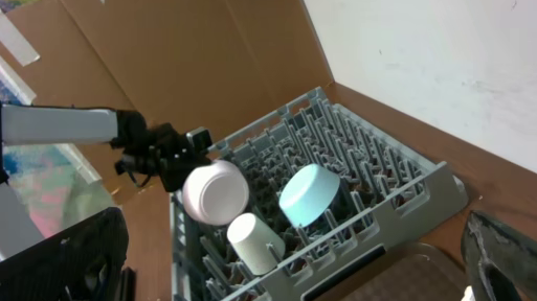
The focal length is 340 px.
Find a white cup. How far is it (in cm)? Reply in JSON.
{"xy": [252, 235], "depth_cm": 54.5}
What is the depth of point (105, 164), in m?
1.013
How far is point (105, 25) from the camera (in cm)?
90.5
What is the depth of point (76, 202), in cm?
101.5
